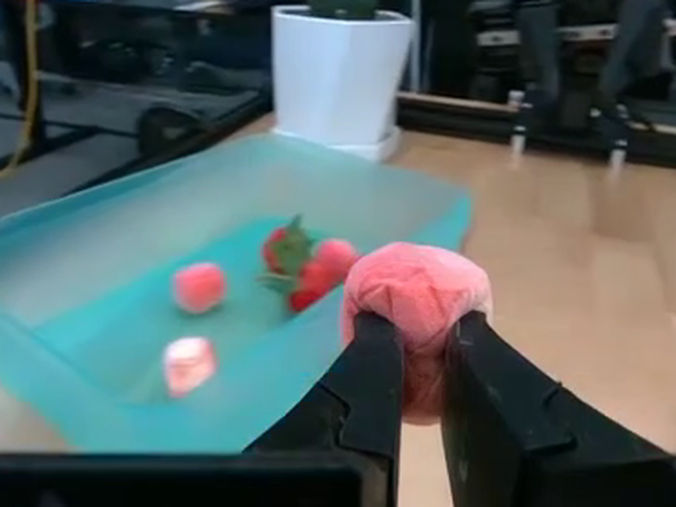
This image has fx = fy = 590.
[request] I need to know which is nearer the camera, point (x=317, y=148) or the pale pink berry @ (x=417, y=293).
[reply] pale pink berry @ (x=417, y=293)
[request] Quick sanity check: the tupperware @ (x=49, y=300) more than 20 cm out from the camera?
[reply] yes
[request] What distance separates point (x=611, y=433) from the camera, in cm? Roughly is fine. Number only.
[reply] 6
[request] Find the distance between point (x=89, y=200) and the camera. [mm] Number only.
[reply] 391
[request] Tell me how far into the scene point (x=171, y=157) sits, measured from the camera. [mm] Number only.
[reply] 583
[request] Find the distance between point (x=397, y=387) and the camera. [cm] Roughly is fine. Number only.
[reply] 8
